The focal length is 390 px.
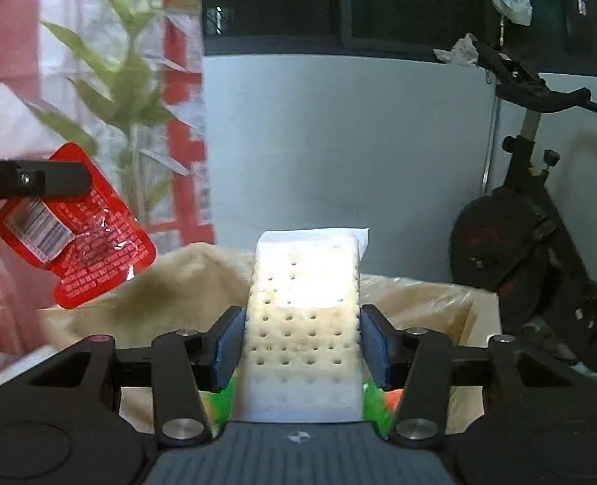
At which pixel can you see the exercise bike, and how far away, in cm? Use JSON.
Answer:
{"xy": [565, 241], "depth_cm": 95.4}

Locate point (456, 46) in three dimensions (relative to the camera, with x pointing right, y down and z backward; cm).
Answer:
(62.1, -76.1, -133.9)

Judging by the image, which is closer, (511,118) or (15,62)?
(15,62)

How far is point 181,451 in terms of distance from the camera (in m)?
0.05

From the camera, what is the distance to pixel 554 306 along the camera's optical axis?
3.377ft

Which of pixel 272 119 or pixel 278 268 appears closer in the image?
pixel 278 268

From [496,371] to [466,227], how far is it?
1402mm

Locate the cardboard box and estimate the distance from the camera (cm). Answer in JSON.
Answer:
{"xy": [458, 306], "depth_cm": 28.4}

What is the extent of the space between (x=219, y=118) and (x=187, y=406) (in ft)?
3.66

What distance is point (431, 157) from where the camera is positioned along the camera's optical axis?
1.38 meters

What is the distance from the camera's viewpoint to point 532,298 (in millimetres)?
1098

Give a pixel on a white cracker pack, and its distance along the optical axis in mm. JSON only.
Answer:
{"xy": [304, 306], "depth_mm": 131}

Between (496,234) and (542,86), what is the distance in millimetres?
500

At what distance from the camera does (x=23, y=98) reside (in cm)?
47.6

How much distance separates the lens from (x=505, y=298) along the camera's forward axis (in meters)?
1.20

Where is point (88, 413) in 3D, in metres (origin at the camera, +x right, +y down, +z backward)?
(-0.036, 0.030, -0.057)

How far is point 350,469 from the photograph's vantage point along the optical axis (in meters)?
0.05

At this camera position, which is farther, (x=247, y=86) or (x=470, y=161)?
(x=470, y=161)

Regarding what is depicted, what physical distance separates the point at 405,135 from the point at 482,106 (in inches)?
15.63

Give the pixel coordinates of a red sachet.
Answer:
(77, 232)

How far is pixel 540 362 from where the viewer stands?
7.3cm
